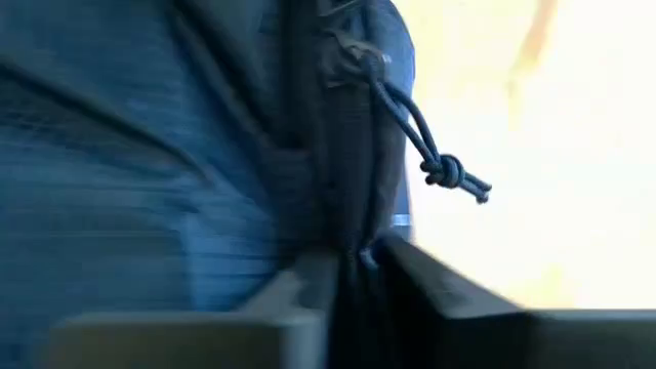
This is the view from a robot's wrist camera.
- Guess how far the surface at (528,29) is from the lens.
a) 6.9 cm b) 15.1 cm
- b
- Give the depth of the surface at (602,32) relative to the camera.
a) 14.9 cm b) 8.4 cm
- a
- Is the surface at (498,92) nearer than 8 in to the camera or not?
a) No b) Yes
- b
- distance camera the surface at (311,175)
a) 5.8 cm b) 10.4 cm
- b
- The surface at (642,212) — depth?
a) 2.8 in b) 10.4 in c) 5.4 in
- c
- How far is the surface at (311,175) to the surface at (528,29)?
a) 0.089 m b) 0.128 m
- b
